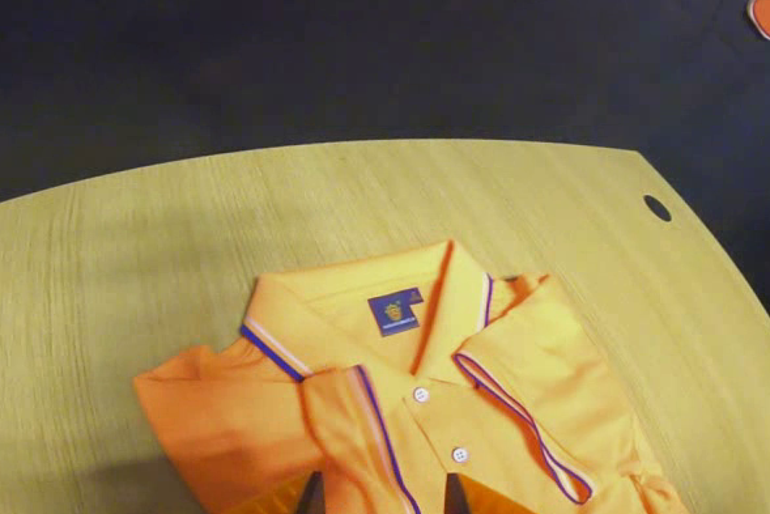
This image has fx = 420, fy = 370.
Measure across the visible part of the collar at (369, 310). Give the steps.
Actual size ~ 16.9 cm
Edge pixels: (248, 308), (487, 313)
Apparent size = sqrt((487 - 248)**2 + (313 - 308)**2) = 239 px
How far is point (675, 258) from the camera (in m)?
0.444
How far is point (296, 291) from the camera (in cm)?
27.8
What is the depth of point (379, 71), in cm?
29.1
